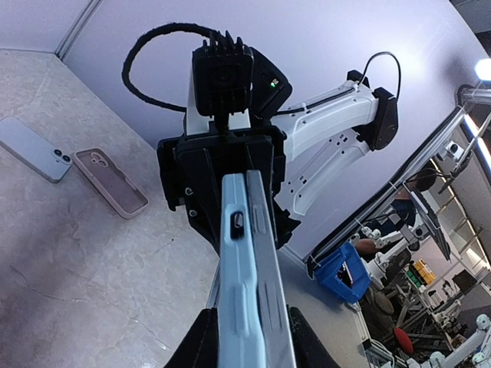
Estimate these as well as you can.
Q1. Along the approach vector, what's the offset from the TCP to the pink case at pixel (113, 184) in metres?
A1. 0.321 metres.

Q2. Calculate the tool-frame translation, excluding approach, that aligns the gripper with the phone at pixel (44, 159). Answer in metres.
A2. Left 0.303 metres, then down 0.023 metres.

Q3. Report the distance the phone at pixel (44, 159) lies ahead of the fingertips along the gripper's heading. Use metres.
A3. 0.252 metres.

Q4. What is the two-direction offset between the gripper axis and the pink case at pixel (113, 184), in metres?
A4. Left 0.226 metres, then down 0.100 metres.

